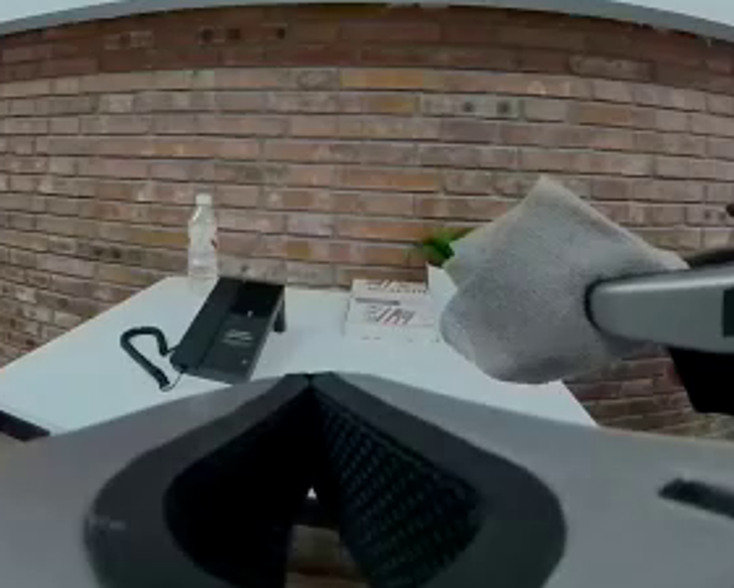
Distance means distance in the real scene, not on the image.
The distance of the spot at (442,87) from the spot at (500,207) is about 31 cm.
From where the picture was taken, the telephone at pixel (225,330) is about 58 cm away.
Looking at the spot at (160,361) and the spot at (301,322), what sits nearer the lens is the spot at (160,361).
The z-distance from the camera to the spot at (442,87) is 82 cm.
